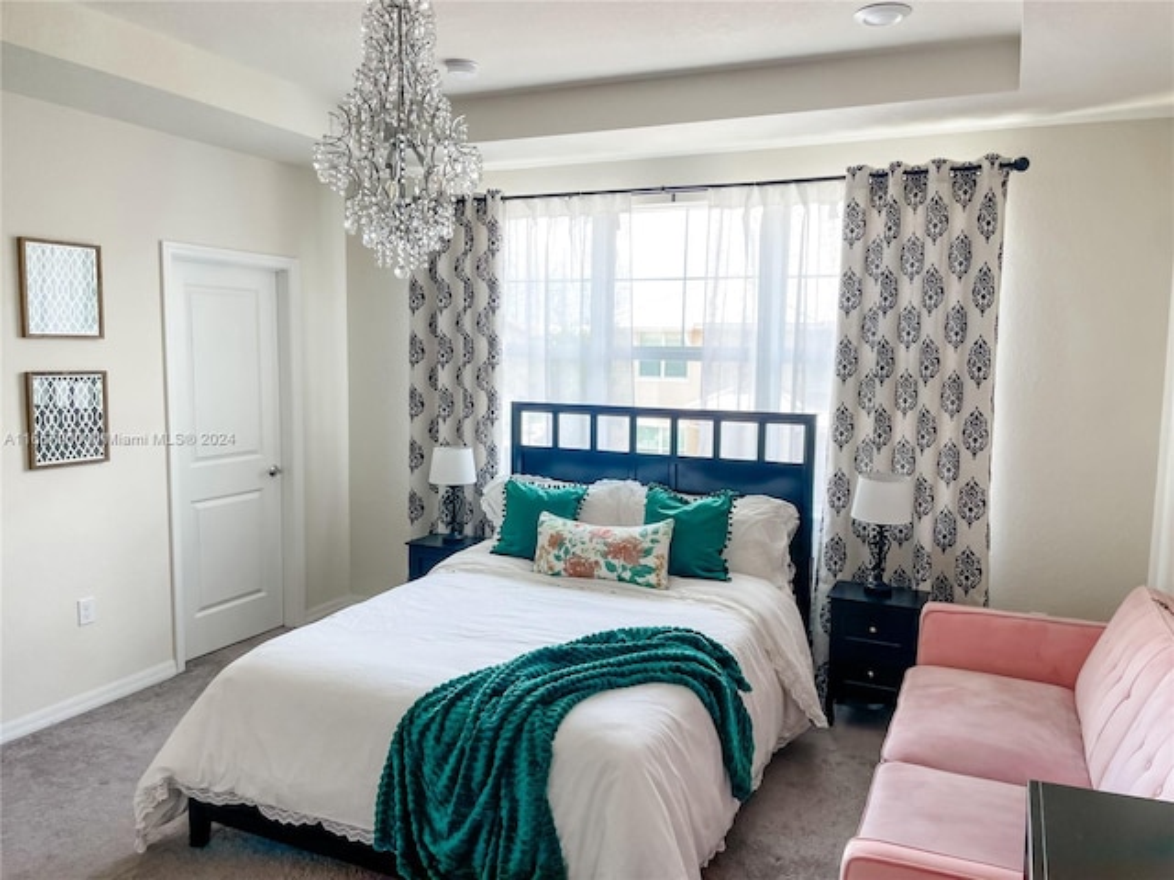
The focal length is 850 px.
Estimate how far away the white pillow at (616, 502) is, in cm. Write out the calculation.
Edge pixels: (582, 503), (645, 503)
Actual size: about 29.0 cm
Size in the image = 645 - 582 = 63 px
Depth = focal length * actual size / size in the image = 850 * 29.0 / 63 = 391.3 cm
